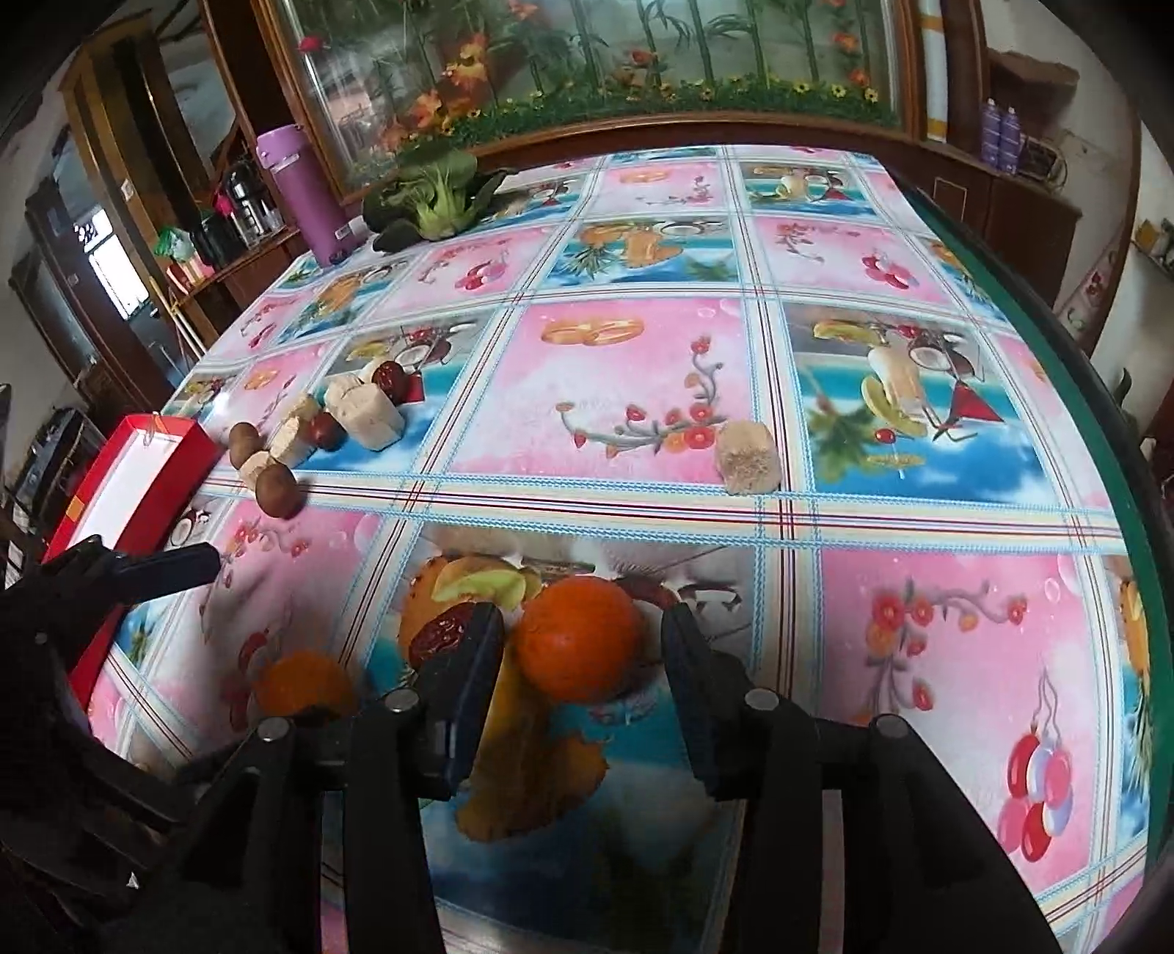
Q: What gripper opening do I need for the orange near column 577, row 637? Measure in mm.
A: ~31 millimetres
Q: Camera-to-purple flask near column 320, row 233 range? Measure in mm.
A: ~439 millimetres
